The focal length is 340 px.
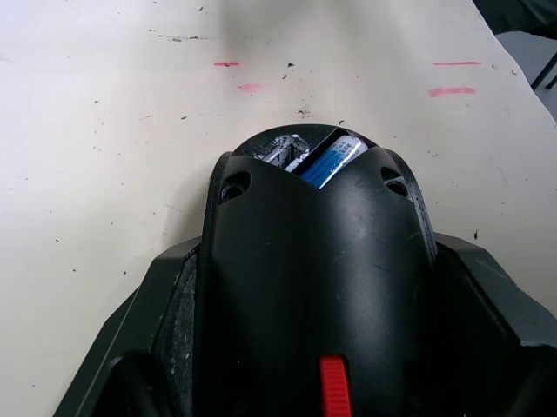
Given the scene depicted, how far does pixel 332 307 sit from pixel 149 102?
11.6 cm

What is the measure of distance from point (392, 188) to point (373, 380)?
49 millimetres

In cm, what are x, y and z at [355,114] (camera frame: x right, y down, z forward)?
(3.1, -3.8, 13.9)

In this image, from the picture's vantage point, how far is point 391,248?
0.257ft

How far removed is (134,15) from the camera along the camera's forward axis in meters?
0.178

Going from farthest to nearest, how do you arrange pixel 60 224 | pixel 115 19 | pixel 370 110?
pixel 115 19 → pixel 370 110 → pixel 60 224

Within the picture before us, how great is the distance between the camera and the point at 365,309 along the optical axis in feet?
0.234

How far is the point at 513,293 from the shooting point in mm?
62

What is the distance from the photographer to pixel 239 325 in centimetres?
7.0

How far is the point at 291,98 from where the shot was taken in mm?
144

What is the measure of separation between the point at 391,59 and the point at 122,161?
127 millimetres

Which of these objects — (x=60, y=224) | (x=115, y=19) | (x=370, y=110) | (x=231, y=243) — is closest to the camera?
(x=231, y=243)

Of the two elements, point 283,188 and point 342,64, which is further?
point 342,64

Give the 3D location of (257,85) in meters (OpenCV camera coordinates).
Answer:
(-0.010, -0.053, 0.148)

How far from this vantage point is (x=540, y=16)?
82.2 cm

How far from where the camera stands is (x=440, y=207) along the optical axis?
4.54 inches

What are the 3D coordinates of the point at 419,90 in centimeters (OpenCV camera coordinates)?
(6.1, -5.1, 14.8)

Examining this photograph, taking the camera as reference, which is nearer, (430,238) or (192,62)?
(430,238)

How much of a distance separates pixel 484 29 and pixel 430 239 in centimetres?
15.4

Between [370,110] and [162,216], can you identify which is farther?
[370,110]

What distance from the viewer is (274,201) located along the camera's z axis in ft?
0.275

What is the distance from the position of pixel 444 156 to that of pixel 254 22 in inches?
4.61

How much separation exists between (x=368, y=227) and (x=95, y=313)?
0.255ft
